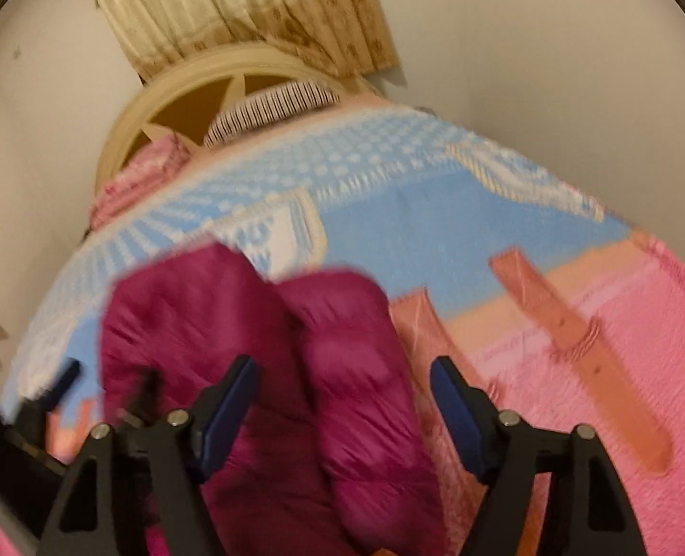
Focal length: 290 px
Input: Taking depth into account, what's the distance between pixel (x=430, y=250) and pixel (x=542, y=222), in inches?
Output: approximately 6.5 inches
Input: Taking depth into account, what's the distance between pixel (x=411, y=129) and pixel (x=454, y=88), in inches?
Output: approximately 49.5 inches
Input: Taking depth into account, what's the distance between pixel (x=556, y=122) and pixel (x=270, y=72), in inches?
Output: approximately 56.0 inches
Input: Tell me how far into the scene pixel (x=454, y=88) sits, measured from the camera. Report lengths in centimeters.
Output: approximately 147.8 centimeters
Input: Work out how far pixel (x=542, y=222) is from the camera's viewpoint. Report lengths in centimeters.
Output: approximately 31.1 centimeters
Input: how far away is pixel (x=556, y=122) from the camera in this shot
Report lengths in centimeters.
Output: approximately 92.0 centimeters
